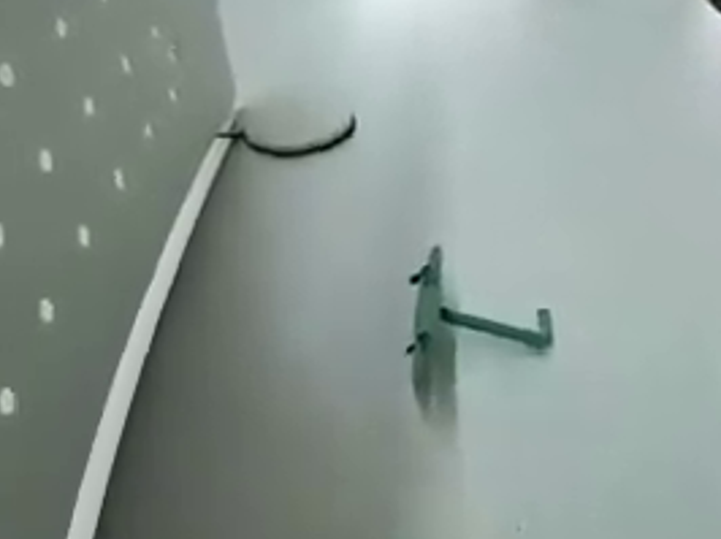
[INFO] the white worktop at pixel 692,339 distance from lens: 16.7 cm
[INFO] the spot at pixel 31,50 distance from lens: 11.4 cm
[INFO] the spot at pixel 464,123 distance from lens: 25.7 cm
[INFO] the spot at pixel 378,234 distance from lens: 20.7 cm
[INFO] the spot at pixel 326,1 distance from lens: 38.9 cm
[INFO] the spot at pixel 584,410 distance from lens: 15.2 cm
